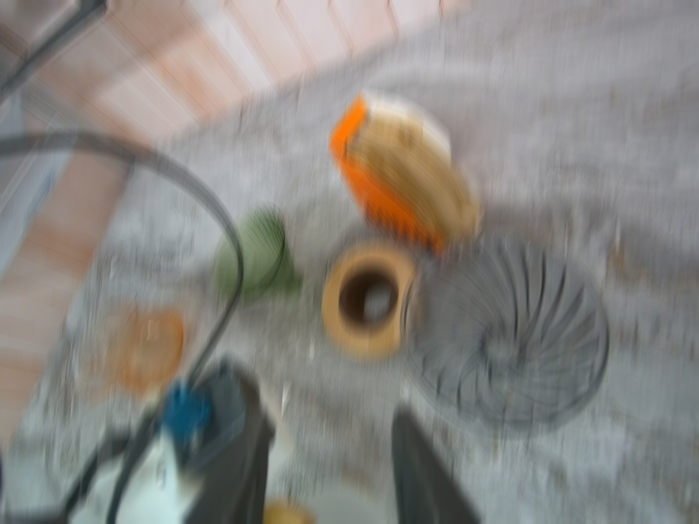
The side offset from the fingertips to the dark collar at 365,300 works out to 40 mm right.
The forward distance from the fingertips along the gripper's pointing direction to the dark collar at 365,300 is 212 mm.
